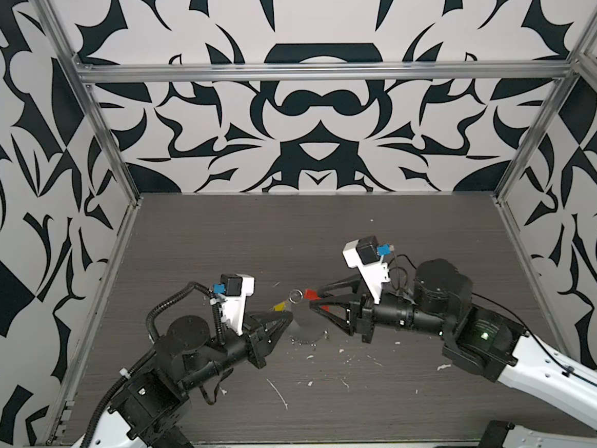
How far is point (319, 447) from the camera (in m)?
0.783
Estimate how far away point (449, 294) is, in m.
0.487
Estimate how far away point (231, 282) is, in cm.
60.2
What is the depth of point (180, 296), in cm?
47.9
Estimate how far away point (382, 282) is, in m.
0.572
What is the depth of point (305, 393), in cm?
85.2
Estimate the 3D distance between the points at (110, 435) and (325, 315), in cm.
32.6
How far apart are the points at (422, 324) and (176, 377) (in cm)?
34.7
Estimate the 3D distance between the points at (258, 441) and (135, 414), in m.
0.356
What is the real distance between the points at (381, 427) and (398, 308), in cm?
38.6
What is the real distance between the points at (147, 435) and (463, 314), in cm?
45.0
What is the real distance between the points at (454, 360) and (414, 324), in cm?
6.8
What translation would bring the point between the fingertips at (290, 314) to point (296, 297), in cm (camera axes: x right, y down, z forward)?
1.1, -2.9, 0.0
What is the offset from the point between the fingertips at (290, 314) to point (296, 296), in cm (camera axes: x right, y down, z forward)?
1.0, -3.1, 0.1
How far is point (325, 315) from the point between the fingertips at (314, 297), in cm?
3.7
